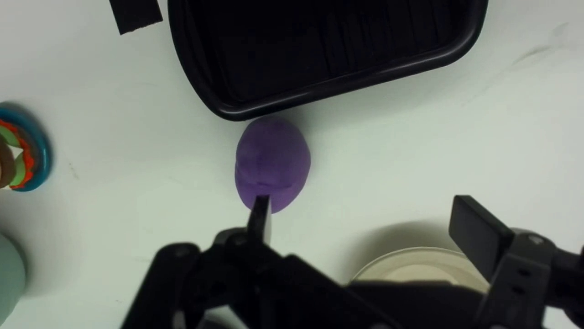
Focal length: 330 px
(1) Distance of the bowl at (x=420, y=261) from the lens? No need to be exact.
Solution: About 0.29 m.
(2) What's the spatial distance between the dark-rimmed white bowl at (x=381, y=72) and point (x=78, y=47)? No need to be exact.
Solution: Not found.
(3) Is point (x=84, y=266) more distant from the camera than 0.2 m? True or false?
Solution: True.
(4) Which of point (x=109, y=175) and point (x=369, y=93) is the camera farther from?
Solution: Point (x=109, y=175).
